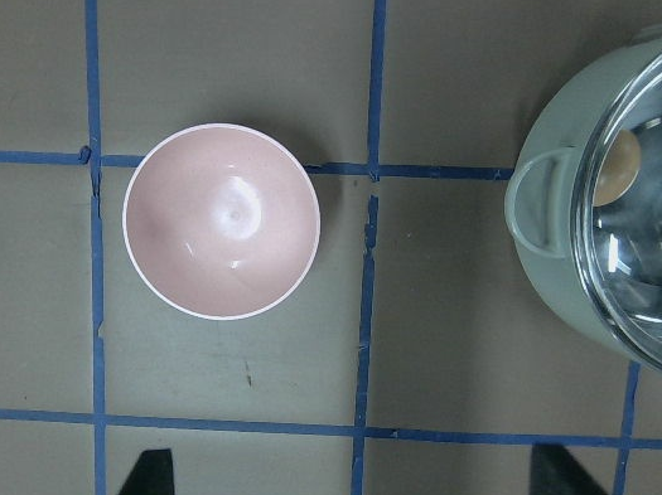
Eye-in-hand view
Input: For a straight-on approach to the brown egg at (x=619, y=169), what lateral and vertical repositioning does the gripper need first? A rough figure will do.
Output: Right 216 millimeters / up 90 millimeters
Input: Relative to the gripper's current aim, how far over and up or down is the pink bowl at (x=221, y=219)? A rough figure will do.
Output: Left 82 millimeters / up 49 millimeters
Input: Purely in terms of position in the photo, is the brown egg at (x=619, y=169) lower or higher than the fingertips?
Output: Higher
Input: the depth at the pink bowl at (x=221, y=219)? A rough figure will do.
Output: 500 millimeters
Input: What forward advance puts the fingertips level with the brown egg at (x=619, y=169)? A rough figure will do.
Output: 269 millimeters
